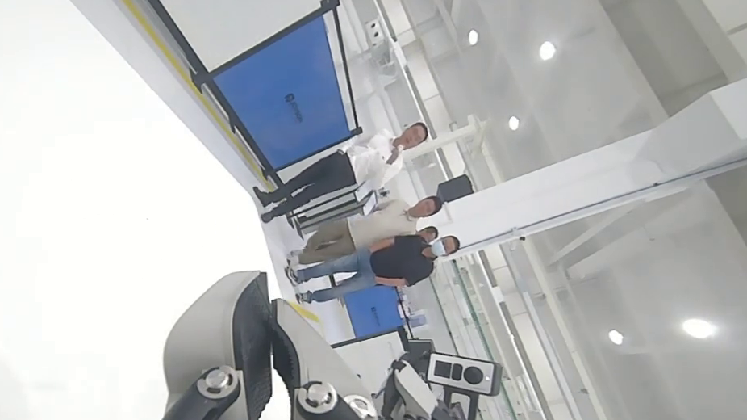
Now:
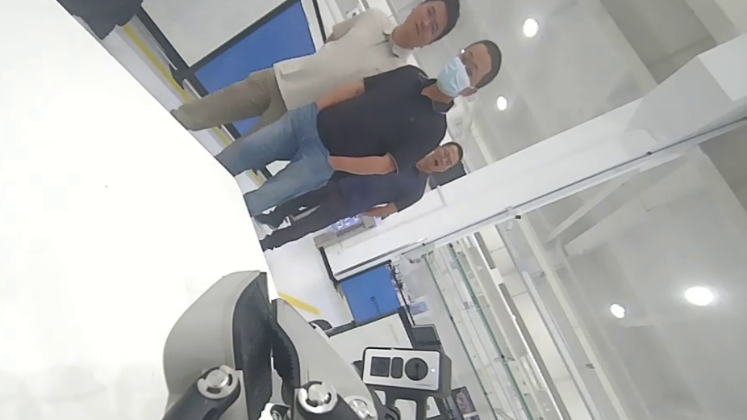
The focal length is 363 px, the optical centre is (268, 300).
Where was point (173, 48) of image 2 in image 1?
[193, 53]
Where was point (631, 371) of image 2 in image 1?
[625, 398]
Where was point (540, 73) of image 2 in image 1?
[553, 97]
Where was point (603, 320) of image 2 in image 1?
[600, 345]
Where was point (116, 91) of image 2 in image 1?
[150, 118]
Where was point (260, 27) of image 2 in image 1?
[281, 36]
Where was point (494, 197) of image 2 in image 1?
[500, 217]
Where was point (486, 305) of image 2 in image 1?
[485, 323]
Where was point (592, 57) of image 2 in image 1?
[606, 86]
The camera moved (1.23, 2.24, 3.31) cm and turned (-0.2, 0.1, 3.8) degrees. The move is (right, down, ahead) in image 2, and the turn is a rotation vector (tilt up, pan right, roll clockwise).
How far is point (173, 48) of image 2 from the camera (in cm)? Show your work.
Same point in image 1: (193, 53)
Lens distortion: small
With the camera's turn undone = (193, 53) rotated by (0.2, -0.1, -3.8) degrees = (176, 57)
Parallax in y = 57 - 48 = 9 px, too small to triangulate
Estimated depth ≈ 221.2 cm
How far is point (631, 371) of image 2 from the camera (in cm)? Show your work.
Same point in image 1: (625, 398)
Lens distortion: small
With the camera's turn undone = (625, 398) rotated by (0.2, -0.1, -3.8) degrees = (629, 373)
Parallax in x = 629 - 631 = -2 px, too small to triangulate
Estimated depth ≈ 366.1 cm
